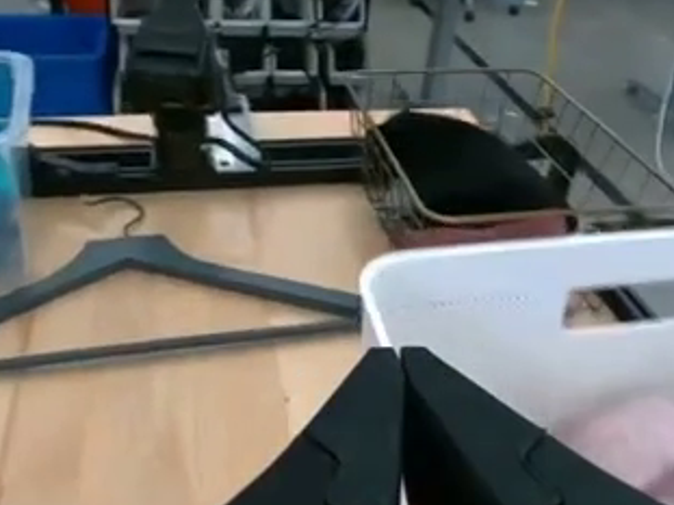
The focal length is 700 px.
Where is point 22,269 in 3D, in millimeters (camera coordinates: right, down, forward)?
(-262, 15, 577)

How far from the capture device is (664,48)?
3.776 metres

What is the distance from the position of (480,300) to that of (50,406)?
33.1 cm

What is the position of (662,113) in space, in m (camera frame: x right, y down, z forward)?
(1.374, -0.587, 2.970)

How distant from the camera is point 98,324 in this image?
0.562 meters

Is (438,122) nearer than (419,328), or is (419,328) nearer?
(419,328)

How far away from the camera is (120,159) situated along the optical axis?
0.756m

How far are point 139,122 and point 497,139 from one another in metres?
0.449

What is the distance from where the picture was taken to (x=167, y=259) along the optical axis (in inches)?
24.70

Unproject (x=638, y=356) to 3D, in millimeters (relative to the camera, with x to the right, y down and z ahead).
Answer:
(153, 53, 356)

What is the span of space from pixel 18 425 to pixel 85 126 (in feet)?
1.517

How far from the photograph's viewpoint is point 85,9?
101.35 inches

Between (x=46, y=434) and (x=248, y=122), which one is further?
(x=248, y=122)

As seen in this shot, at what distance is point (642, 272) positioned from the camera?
0.329m

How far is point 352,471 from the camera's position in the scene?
0.066m

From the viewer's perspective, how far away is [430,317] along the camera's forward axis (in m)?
0.312

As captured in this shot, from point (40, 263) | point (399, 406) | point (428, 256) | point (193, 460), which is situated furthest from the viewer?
point (40, 263)

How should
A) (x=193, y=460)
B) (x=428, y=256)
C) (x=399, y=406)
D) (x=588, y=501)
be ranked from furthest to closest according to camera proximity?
(x=193, y=460) → (x=428, y=256) → (x=399, y=406) → (x=588, y=501)

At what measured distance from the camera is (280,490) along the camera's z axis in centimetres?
6.2

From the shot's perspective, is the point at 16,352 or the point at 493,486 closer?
the point at 493,486

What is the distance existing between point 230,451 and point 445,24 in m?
2.421

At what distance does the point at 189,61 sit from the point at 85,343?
27.2 centimetres
